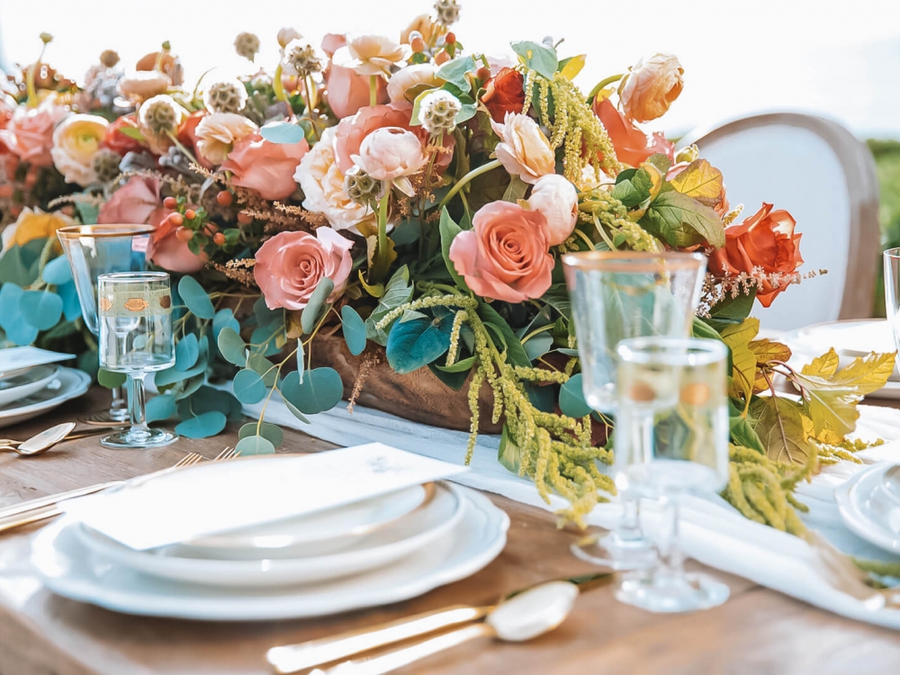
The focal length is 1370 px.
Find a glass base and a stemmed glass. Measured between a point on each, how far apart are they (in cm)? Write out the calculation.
Glass base: pixel (672, 592), depth ≈ 81.3 cm
Stemmed glass: pixel (603, 327), depth ≈ 84.7 cm
Gap across the image ≈ 16.2 cm
Depth gap = 84.7 − 81.3 = 3.4 cm
Straight-line distance = √(gap across the image² + depth gap²) = √(16.2² + 3.4²) = 16.6 cm
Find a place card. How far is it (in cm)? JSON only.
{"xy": [249, 493], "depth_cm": 89.2}
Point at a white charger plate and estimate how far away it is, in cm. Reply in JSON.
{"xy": [269, 603], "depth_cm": 77.5}
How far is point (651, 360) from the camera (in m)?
0.77
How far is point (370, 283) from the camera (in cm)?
122.7
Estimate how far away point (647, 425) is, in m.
0.78
